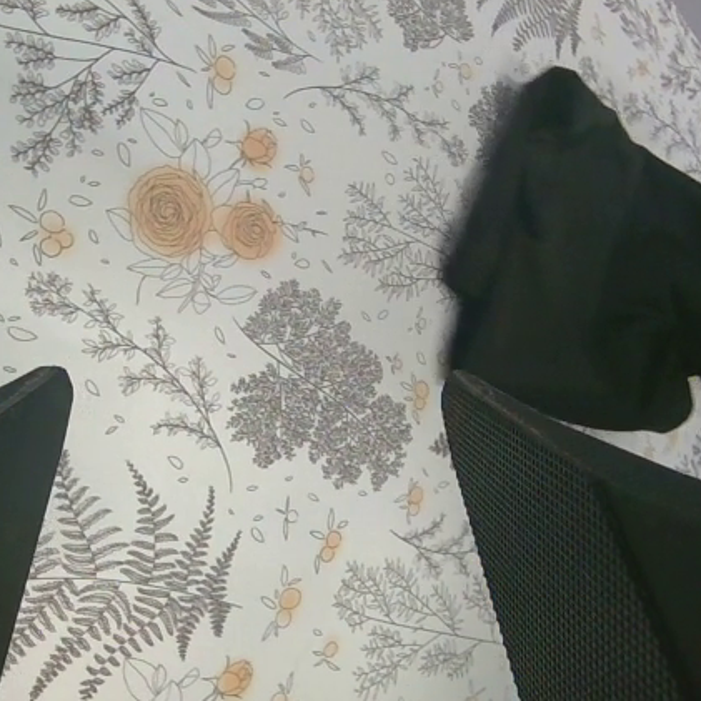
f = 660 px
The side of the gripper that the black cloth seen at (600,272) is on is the right.
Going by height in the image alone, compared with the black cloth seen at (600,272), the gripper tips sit lower.
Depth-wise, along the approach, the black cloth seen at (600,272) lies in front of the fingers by 8.2 in.
